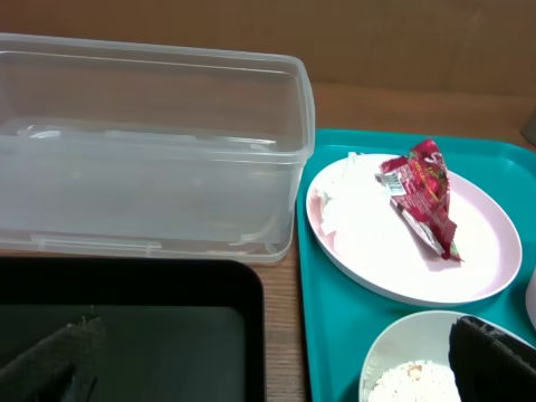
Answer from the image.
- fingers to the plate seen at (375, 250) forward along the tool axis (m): 0.19
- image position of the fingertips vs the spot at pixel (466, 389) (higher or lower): higher
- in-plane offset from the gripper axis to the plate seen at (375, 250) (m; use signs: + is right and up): +0.08, -0.10
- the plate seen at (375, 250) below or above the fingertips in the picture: above
